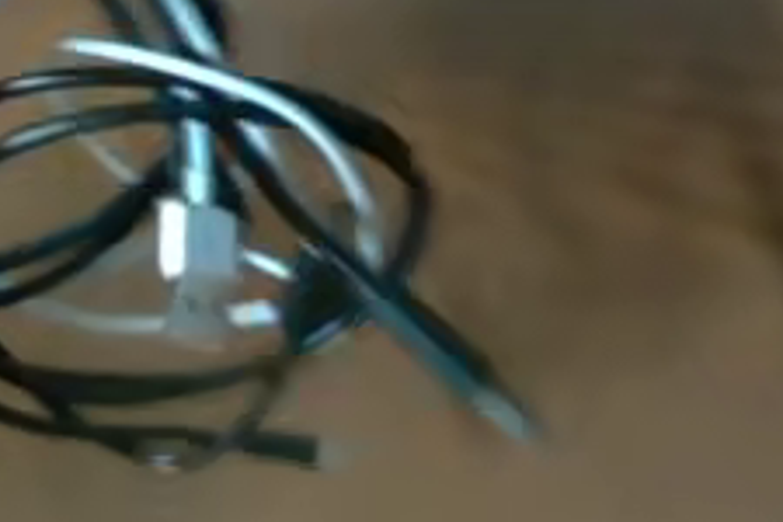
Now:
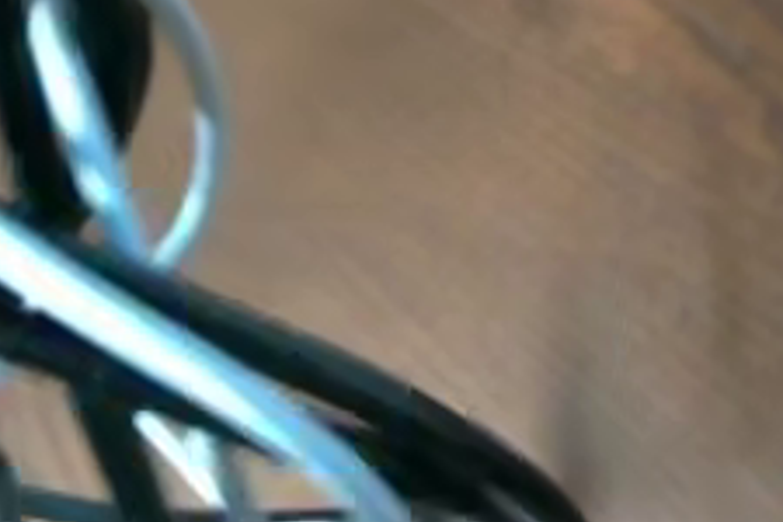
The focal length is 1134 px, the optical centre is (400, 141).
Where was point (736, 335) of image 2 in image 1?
[517, 310]
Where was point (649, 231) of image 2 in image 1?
[457, 274]
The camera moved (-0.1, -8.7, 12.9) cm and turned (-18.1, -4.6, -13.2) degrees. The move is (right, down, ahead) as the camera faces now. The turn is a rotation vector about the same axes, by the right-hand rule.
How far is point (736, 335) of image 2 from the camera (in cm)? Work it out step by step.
In image 1: (517, 310)
Lens distortion: small
Without the rotation = (517, 310) rotated by (18.1, 4.6, 13.2) degrees = (609, -15)
Shift in y = -15 − 335 = -350 px
Pixels from centre = -15 − 141 = -156 px
Depth = (focal length × move down − pixels from centre × move ahead) / shift = (1134 × (-8.7) − (-156) × 12.9) / (-350) = (-9865.8 − (-2012.4)) / (-350) = -7853.4 / (-350) = 22.4 cm
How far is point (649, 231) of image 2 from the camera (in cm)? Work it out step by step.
In image 1: (457, 274)
Lens distortion: small
Without the rotation = (457, 274) rotated by (18.1, 4.6, 13.2) degrees = (559, -65)
Shift in y = -65 − 231 = -296 px
Pixels from centre = -65 − 141 = -206 px
Depth = (focal length × move down − pixels from centre × move ahead) / shift = (1134 × (-8.7) − (-206) × 12.9) / (-296) = (-9865.8 − (-2657.4)) / (-296) = -7208.4 / (-296) = 24.4 cm
